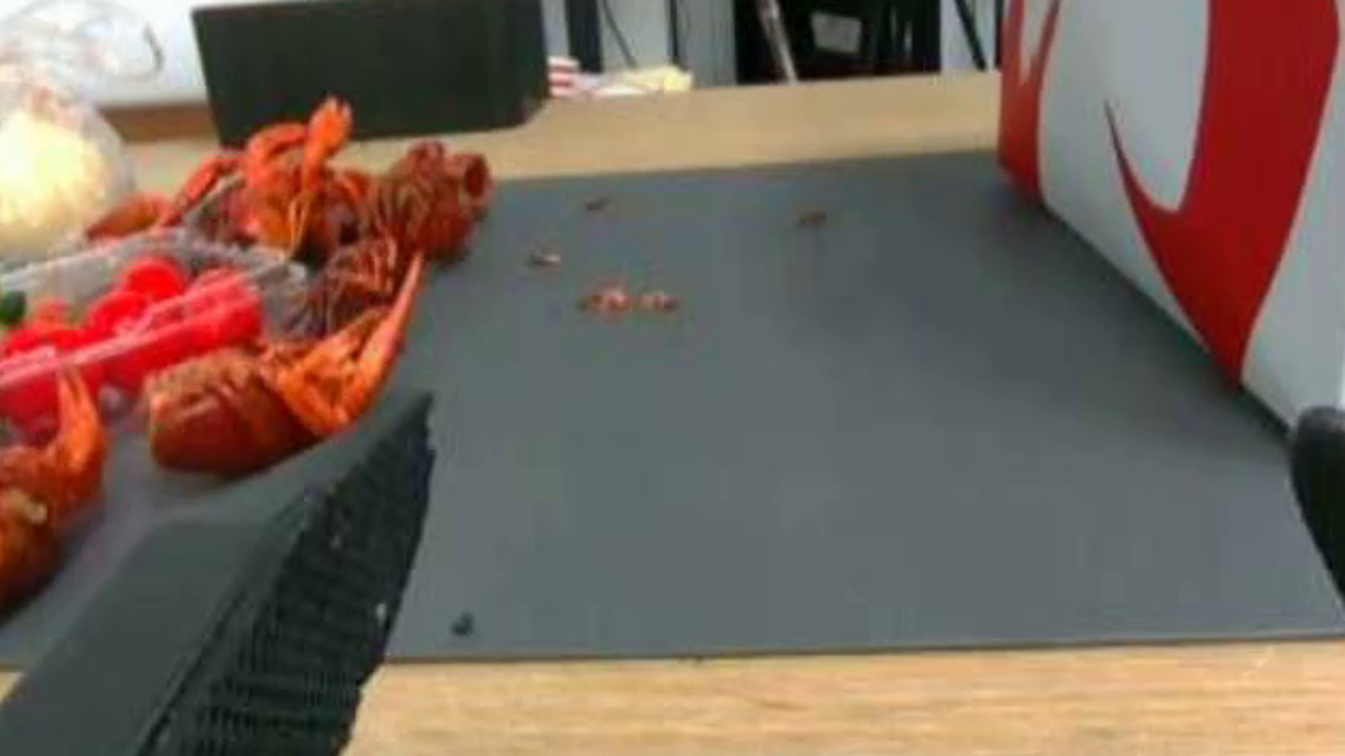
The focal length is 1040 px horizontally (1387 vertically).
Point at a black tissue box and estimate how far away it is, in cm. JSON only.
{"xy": [427, 63], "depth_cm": 75.6}
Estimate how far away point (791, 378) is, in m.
0.364
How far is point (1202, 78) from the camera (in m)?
0.321
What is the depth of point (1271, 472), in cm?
28.6
